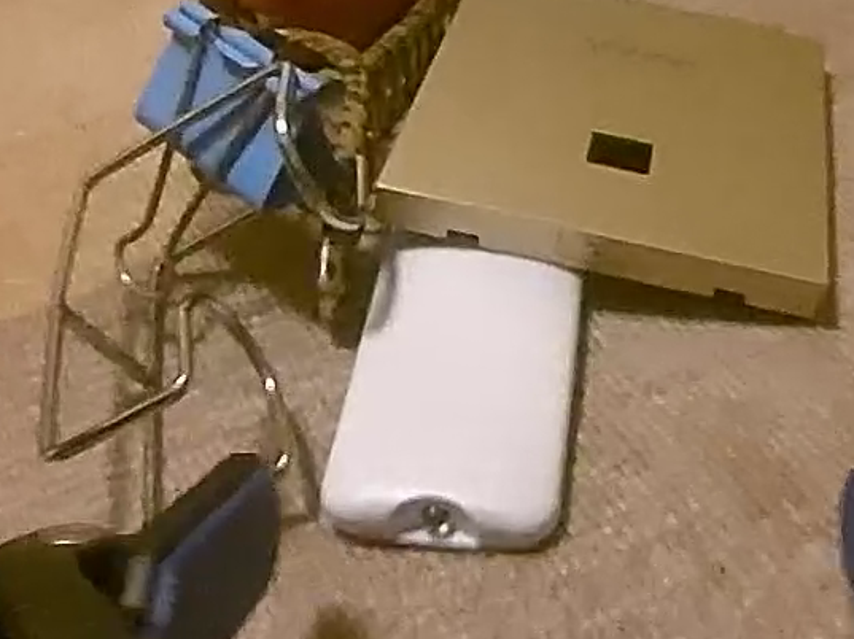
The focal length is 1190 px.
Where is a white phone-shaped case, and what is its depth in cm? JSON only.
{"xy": [450, 444], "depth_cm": 19.2}
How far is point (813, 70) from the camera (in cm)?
27.1
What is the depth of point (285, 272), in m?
0.238
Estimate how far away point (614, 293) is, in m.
0.230
